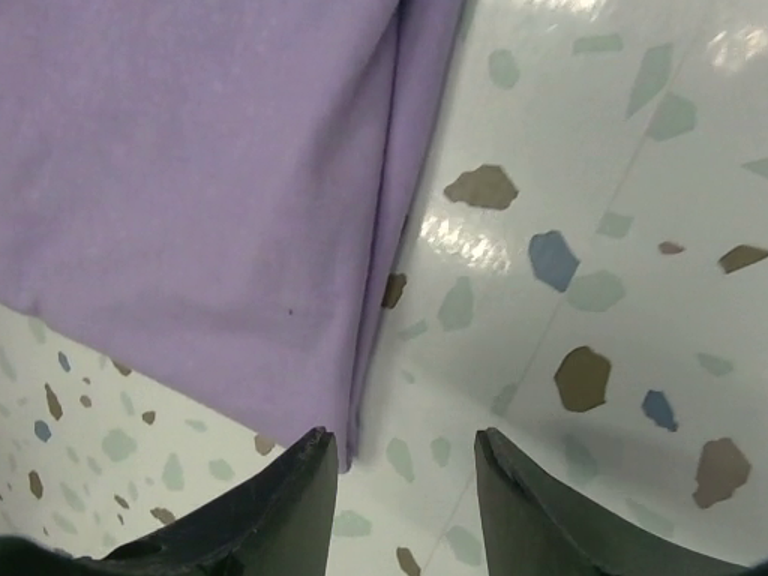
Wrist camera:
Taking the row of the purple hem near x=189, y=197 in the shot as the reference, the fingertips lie below it.
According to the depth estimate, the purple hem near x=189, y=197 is 194 mm from the camera.
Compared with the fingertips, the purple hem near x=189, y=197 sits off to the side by 71 mm to the left.
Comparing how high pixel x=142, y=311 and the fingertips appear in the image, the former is higher.
